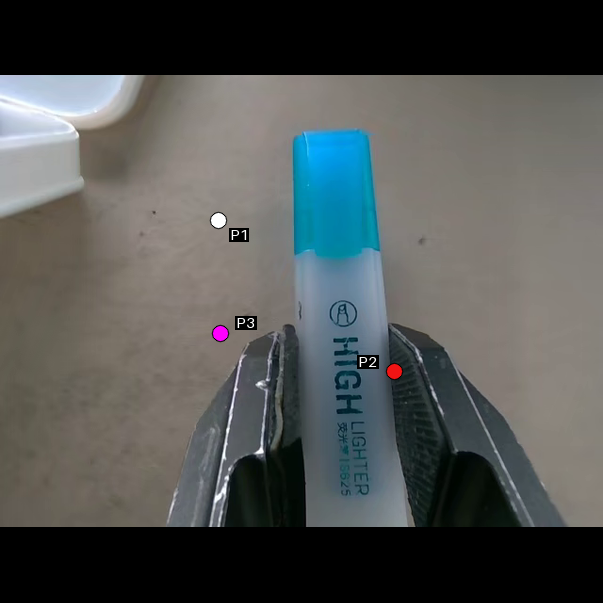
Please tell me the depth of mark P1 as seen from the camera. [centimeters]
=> 12.1 cm.
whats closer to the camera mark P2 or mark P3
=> Mark P2.
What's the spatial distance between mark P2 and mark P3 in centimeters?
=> 5.3 cm.
